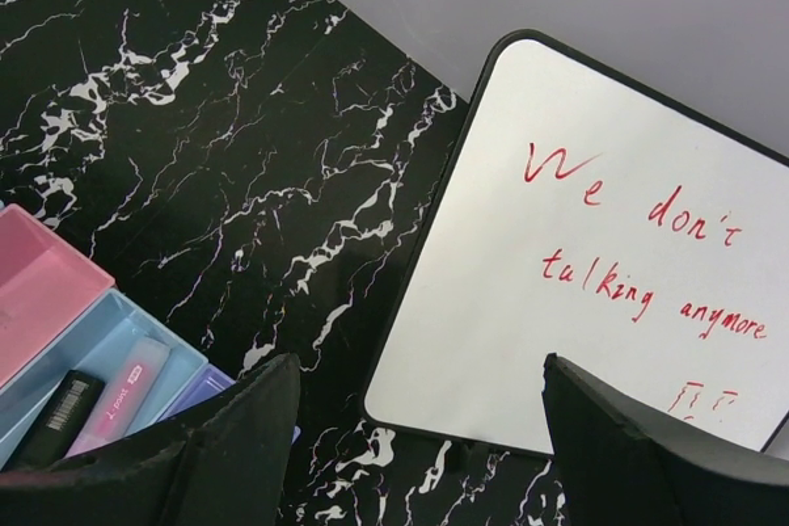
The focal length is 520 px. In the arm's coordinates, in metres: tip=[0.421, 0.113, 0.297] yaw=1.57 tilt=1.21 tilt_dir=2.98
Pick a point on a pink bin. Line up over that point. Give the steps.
Pink bin: at (50, 282)
Going straight down, the gripper lands at: (282, 431)
Gap right in the image: about -0.169 m
Gap up in the image: about 0.098 m
Image right, in the arm's axes = (cos(yaw), sin(yaw)) = (cos(1.57), sin(1.57)) = (0.001, 1.000)
Image up, in the arm's axes = (-sin(yaw), cos(yaw)) = (-1.000, 0.001)
Move = gap right * image right + gap up * image up = -0.169 * (0.001, 1.000) + 0.098 * (-1.000, 0.001) = (-0.098, -0.169) m
New position = tip + move = (0.421, 0.113) + (-0.098, -0.169) = (0.323, -0.056) m
Length of the move = sqrt((-0.098)^2 + (-0.169)^2) = 0.195 m
Lined up already (within 0.02 m)? 0.195 >= 0.02, so no
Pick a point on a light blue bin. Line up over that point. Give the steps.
Light blue bin: at (95, 345)
Going straight down, the gripper lands at: (282, 431)
Gap right in the image: about -0.133 m
Gap up in the image: about 0.054 m
Image right, in the arm's axes = (cos(yaw), sin(yaw)) = (cos(1.57), sin(1.57)) = (0.001, 1.000)
Image up, in the arm's axes = (-sin(yaw), cos(yaw)) = (-1.000, 0.001)
Move = gap right * image right + gap up * image up = -0.133 * (0.001, 1.000) + 0.054 * (-1.000, 0.001) = (-0.054, -0.133) m
New position = tip + move = (0.421, 0.113) + (-0.054, -0.133) = (0.367, -0.020) m
Length of the move = sqrt((-0.054)^2 + (-0.133)^2) = 0.144 m
Lined up already (within 0.02 m)? 0.144 >= 0.02, so no
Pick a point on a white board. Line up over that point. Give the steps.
White board: at (741, 244)
Going straight down, the gripper lands at: (282, 431)
Gap right in the image: about 0.321 m
Gap up in the image: about 0.139 m
Image right, in the arm's axes = (cos(yaw), sin(yaw)) = (cos(1.57), sin(1.57)) = (0.001, 1.000)
Image up, in the arm's axes = (-sin(yaw), cos(yaw)) = (-1.000, 0.001)
Move = gap right * image right + gap up * image up = 0.321 * (0.001, 1.000) + 0.139 * (-1.000, 0.001) = (-0.139, 0.321) m
New position = tip + move = (0.421, 0.113) + (-0.139, 0.321) = (0.282, 0.434) m
Length of the move = sqrt((-0.139)^2 + 0.321^2) = 0.350 m
Lined up already (within 0.02 m)? 0.350 >= 0.02, so no
